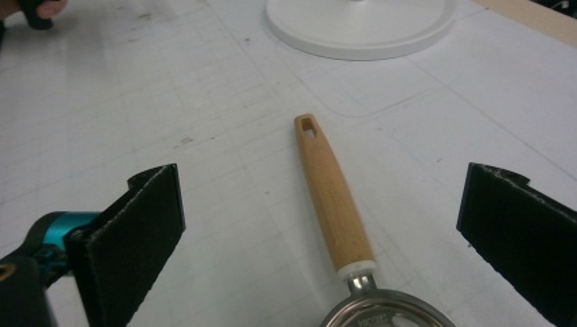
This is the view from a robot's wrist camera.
Depth-wise, which is further back, the spot at pixel 349,111 or the spot at pixel 444,203?

spot at pixel 349,111

Give me the range from the camera to the spot at pixel 455,44. (Unit: m) No need to be exact. Just the number.

0.28

farther from camera: the spot at pixel 549,274 or the spot at pixel 483,146?

spot at pixel 483,146

Looking at this photo, what's the depth of the spot at pixel 183,68 (m)? No need to be exact. Just the number.

0.29

What's the depth to the spot at pixel 52,192 (m)? No need to be exact. Just the number.

0.21

